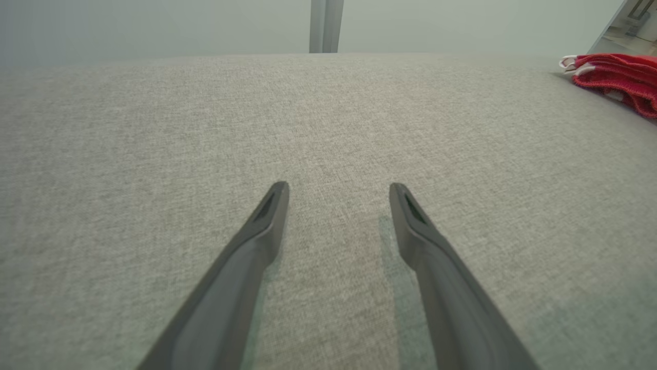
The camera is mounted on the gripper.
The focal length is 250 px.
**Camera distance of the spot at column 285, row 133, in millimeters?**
around 147 mm

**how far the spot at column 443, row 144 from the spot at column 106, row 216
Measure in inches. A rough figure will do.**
around 7 in

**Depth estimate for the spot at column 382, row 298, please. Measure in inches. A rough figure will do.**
around 3 in

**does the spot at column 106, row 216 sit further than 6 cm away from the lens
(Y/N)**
Y

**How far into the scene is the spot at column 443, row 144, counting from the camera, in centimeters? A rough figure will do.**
around 16 cm

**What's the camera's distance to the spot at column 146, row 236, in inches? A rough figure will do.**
around 4 in

